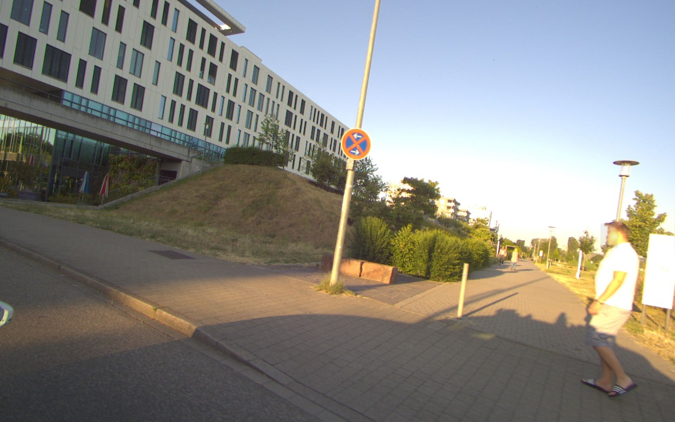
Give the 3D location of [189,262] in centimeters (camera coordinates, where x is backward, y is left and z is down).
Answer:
(-769, 332, 90)

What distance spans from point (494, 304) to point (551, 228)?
3054 centimetres

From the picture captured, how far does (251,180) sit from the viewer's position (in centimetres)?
2757

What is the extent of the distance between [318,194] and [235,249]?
1554cm

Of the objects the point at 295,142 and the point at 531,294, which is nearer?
the point at 531,294

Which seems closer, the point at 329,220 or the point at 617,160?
the point at 617,160

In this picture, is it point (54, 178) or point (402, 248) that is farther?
point (54, 178)

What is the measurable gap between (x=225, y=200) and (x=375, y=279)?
58.5ft

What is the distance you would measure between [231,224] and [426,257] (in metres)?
13.2

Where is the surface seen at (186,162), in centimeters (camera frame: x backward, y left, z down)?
(-3248, 1432, -520)

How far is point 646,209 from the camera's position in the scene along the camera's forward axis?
24.0m

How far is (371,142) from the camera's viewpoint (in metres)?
6.77

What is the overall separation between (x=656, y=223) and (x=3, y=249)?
33.1m

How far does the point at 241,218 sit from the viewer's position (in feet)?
69.6

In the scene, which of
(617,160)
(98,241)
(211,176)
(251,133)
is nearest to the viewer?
(98,241)

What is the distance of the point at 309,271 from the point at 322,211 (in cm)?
1318

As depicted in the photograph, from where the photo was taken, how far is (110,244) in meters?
8.99

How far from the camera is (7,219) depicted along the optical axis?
444 inches

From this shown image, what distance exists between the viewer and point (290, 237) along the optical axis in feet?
61.1

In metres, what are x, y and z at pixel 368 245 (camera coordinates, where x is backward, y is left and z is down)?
(-11.53, -0.97, 0.81)

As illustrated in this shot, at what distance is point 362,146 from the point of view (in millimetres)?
6748

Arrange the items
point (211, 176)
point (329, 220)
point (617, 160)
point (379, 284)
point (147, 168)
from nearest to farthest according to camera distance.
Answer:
point (379, 284) → point (617, 160) → point (329, 220) → point (211, 176) → point (147, 168)

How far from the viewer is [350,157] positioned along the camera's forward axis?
6702mm
